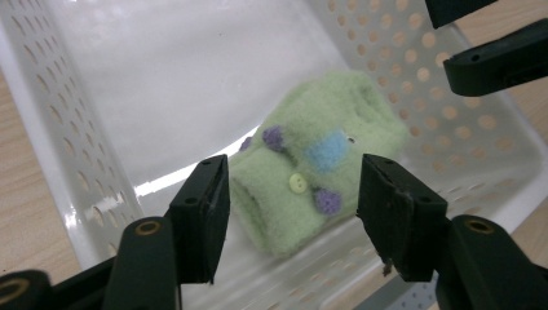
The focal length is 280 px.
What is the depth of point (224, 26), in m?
0.220
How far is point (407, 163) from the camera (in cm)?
21.7
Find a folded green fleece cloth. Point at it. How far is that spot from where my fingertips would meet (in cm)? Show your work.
Where the fingertips would meet: at (297, 173), depth ≈ 11.4 cm
Folded green fleece cloth: at (310, 176), depth ≈ 15.7 cm
Ahead = object depth - fingertip depth = 15.7 - 11.4 = 4.3 cm
Right of the fingertips ≈ 1.1 cm
Down from the fingertips ≈ 0.4 cm
Straight-line distance = √(ahead² + right² + down²) = √(4.3² + 1.1² + 0.4²) = 4.5 cm
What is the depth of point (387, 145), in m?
0.170
